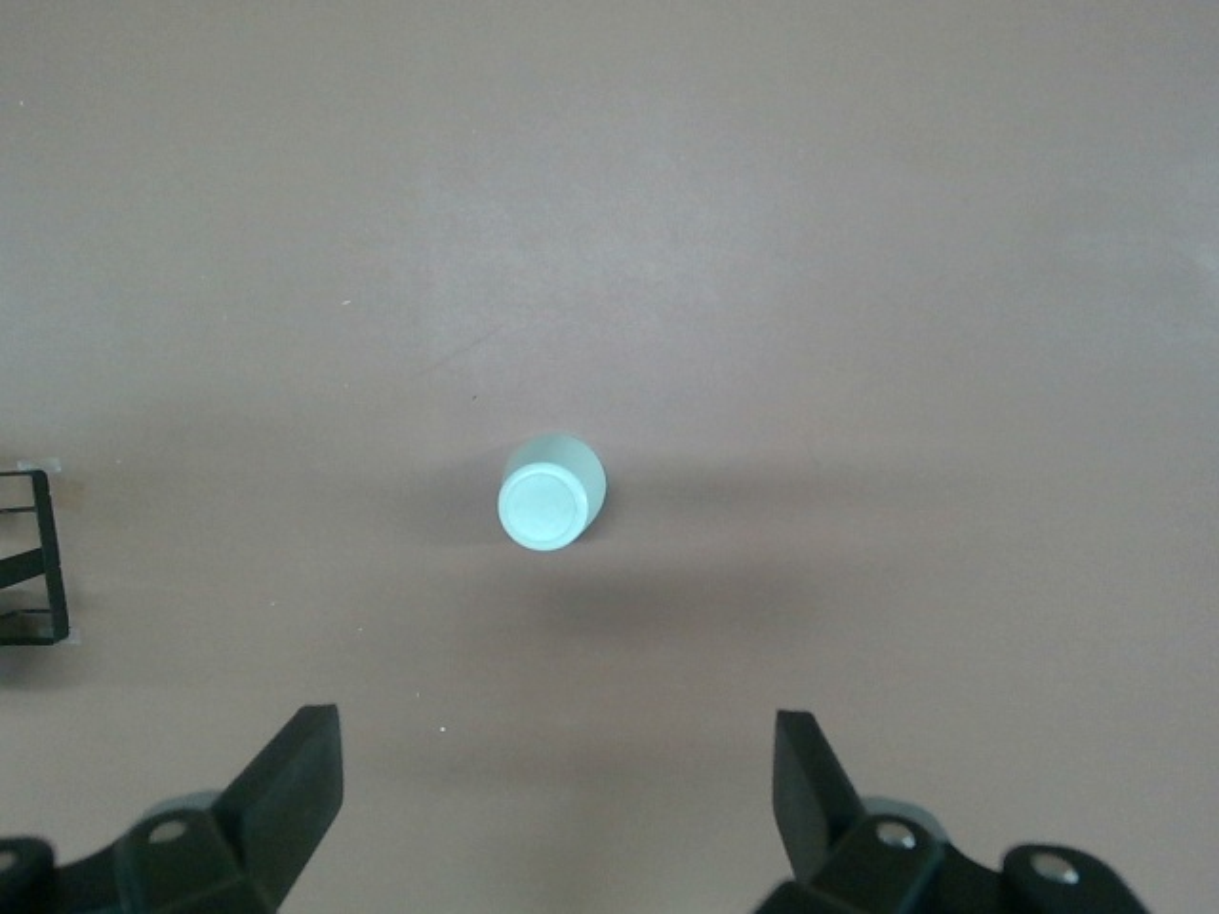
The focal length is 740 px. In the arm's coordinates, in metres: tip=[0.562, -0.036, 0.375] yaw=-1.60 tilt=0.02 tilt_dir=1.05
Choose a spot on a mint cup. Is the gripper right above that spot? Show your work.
Mint cup: pixel (553, 492)
Going straight down, the gripper lands at: (601, 492)
Offset right in the picture ≈ -0.028 m
Offset up in the picture ≈ 0.008 m
Picture right, in the arm's axes = (cos(yaw), sin(yaw)) = (cos(-1.60), sin(-1.60)) = (-0.029, -1.000)
Picture up, in the arm's axes = (-sin(yaw), cos(yaw)) = (1.000, -0.029)
Move = offset right × picture right + offset up × picture up = -0.028 × (-0.029, -1.000) + 0.008 × (1.000, -0.029) = (0.009, 0.028) m
Target = tip + move = (0.562, -0.036) + (0.009, 0.028) = (0.571, -0.008) m
Length of the move = √(0.009² + 0.028²) = 0.029 m
Lined up (within 0.02 m)? 0.029 ≥ 0.02, so no
